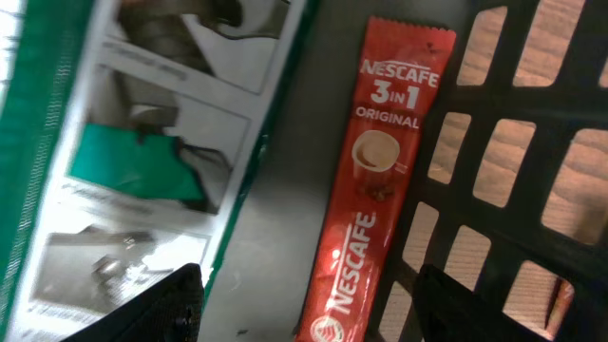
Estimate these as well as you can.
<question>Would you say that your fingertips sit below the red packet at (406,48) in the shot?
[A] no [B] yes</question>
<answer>[B] yes</answer>
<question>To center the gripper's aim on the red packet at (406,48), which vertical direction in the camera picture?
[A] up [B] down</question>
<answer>[A] up</answer>
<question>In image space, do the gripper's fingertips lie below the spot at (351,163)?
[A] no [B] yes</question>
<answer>[B] yes</answer>
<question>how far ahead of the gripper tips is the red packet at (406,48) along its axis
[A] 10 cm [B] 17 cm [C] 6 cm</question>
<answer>[C] 6 cm</answer>
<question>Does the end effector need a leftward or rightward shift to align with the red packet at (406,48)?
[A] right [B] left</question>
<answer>[A] right</answer>
